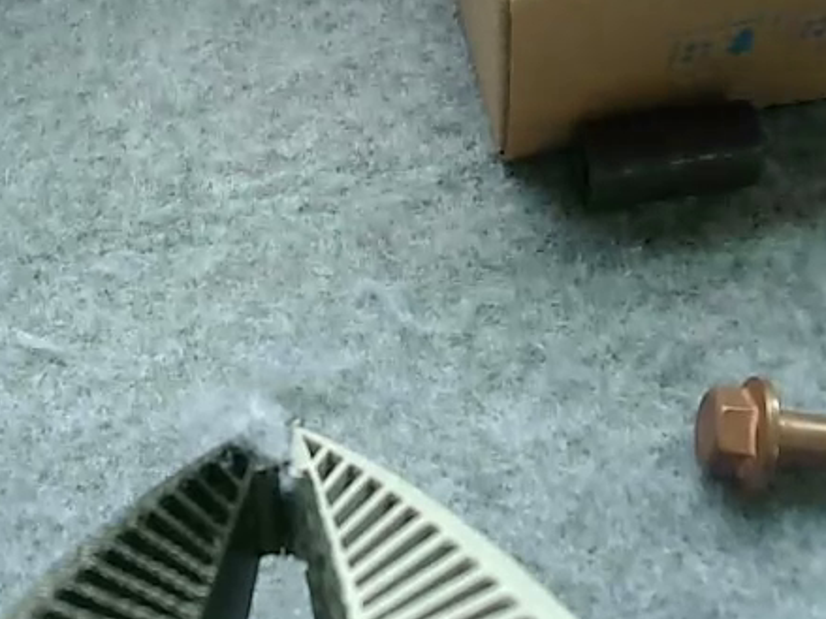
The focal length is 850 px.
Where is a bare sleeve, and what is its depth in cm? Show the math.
Pixel: (667, 151)
Endpoints: (665, 108), (678, 194)
Size in pixels = √((678 - 665)² + (194 - 108)²) = 87 px
Actual size ≈ 1.8 cm
Distance = focal length · actual size / size in pixels = 850 · 1.8 / 87 = 17.6 cm
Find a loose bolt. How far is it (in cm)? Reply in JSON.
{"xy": [804, 435], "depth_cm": 14.8}
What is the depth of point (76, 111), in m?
0.224
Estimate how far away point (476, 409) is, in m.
0.172
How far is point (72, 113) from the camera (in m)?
0.224
